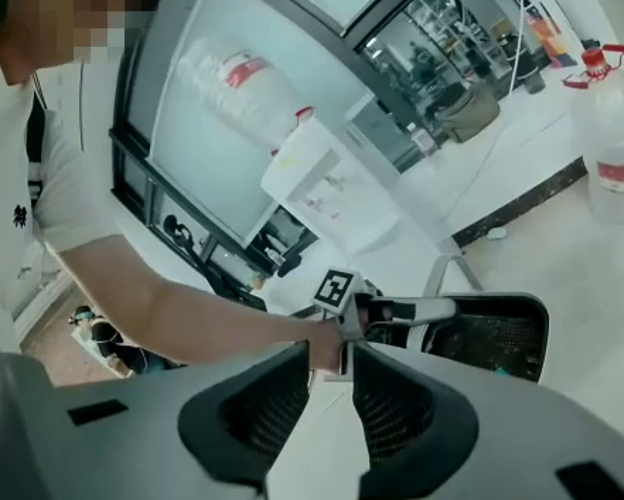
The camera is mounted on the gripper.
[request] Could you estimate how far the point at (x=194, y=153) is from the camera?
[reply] It's about 1476 mm away.
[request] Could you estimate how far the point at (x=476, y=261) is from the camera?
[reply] It's about 754 mm away.
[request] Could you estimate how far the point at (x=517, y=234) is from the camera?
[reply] It's about 638 mm away.
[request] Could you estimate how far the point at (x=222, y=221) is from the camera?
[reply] It's about 1874 mm away.
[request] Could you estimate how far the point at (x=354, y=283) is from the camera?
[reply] It's about 283 mm away.
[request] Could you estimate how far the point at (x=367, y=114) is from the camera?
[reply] It's about 993 mm away.
